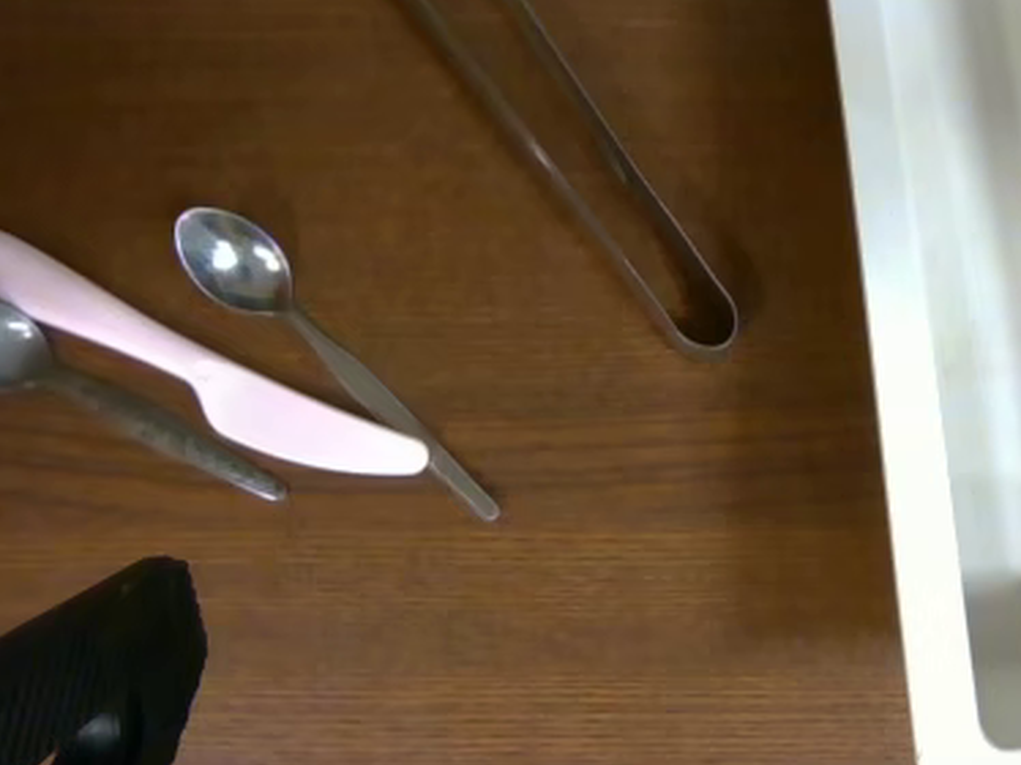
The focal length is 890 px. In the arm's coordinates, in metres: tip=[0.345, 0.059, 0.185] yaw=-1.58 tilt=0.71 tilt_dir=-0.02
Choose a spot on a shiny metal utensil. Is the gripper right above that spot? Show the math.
Shiny metal utensil: pixel (705, 331)
Going straight down, the gripper lands at: (614, 546)
Gap right in the image ≈ 0.030 m
Gap up in the image ≈ 0.070 m
Image right, in the arm's axes = (cos(yaw), sin(yaw)) = (cos(-1.58), sin(-1.58)) = (-0.009, -1.000)
Image up, in the arm's axes = (-sin(yaw), cos(yaw)) = (1.000, -0.009)
Move = gap right × image right + gap up × image up = 0.030 × (-0.009, -1.000) + 0.070 × (1.000, -0.009) = (0.070, -0.031) m
New position = tip + move = (0.345, 0.059) + (0.070, -0.031) = (0.415, 0.028) m
Distance to move = √(0.070² + (-0.031)²) = 0.077 m
Lined up (within 0.02 m)? 0.077 ≥ 0.02, so no
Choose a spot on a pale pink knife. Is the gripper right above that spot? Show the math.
Pale pink knife: pixel (260, 413)
Going straight down, the gripper lands at: (614, 546)
Gap right in the image ≈ -0.115 m
Gap up in the image ≈ 0.040 m
Image right, in the arm's axes = (cos(yaw), sin(yaw)) = (cos(-1.58), sin(-1.58)) = (-0.009, -1.000)
Image up, in the arm's axes = (-sin(yaw), cos(yaw)) = (1.000, -0.009)
Move = gap right × image right + gap up × image up = -0.115 × (-0.009, -1.000) + 0.040 × (1.000, -0.009) = (0.041, 0.115) m
New position = tip + move = (0.345, 0.059) + (0.041, 0.115) = (0.386, 0.174) m
Distance to move = √(0.041² + 0.115²) = 0.122 m
Lined up (within 0.02 m)? 0.122 ≥ 0.02, so no
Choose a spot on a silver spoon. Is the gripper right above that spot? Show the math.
Silver spoon: pixel (230, 255)
Going straight down, the gripper lands at: (614, 546)
Gap right in the image ≈ -0.124 m
Gap up in the image ≈ 0.088 m
Image right, in the arm's axes = (cos(yaw), sin(yaw)) = (cos(-1.58), sin(-1.58)) = (-0.009, -1.000)
Image up, in the arm's axes = (-sin(yaw), cos(yaw)) = (1.000, -0.009)
Move = gap right × image right + gap up × image up = -0.124 × (-0.009, -1.000) + 0.088 × (1.000, -0.009) = (0.089, 0.123) m
New position = tip + move = (0.345, 0.059) + (0.089, 0.123) = (0.434, 0.182) m
Distance to move = √(0.089² + 0.123²) = 0.152 m
Lined up (within 0.02 m)? 0.152 ≥ 0.02, so no
